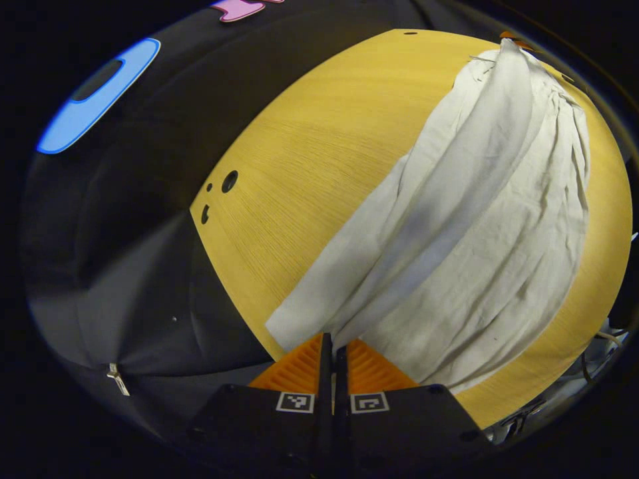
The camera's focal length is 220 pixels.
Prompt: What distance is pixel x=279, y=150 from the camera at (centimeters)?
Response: 35.5 cm.

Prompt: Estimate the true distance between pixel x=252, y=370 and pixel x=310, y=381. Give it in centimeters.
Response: 48.5 cm.

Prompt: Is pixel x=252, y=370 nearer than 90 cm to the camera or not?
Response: Yep.

